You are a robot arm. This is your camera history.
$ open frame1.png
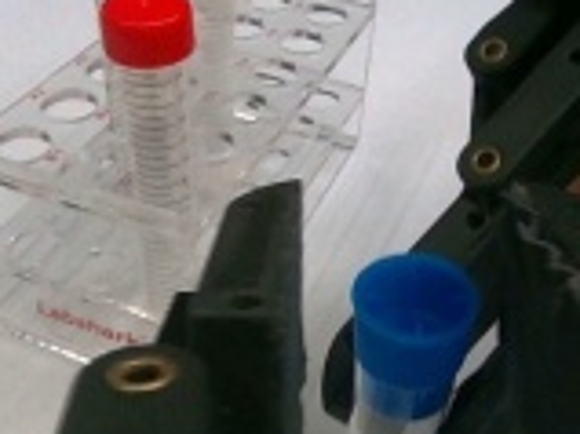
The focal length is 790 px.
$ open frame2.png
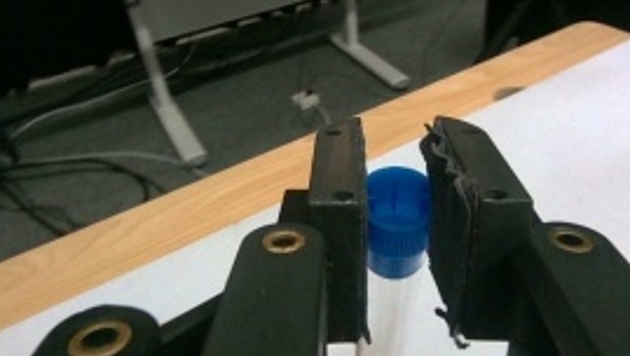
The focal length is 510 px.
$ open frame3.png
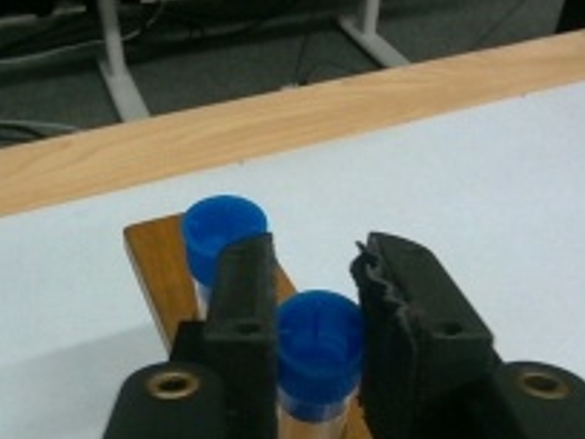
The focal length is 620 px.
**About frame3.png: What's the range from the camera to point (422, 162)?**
0.359 meters

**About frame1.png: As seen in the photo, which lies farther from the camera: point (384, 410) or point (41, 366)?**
point (41, 366)

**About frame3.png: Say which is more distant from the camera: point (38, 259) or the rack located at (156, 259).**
point (38, 259)

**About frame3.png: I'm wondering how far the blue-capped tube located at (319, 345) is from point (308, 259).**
0.201 meters

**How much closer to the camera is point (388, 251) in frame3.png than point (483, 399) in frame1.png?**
0.020 meters

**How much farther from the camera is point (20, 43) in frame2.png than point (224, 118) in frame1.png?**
1.627 meters

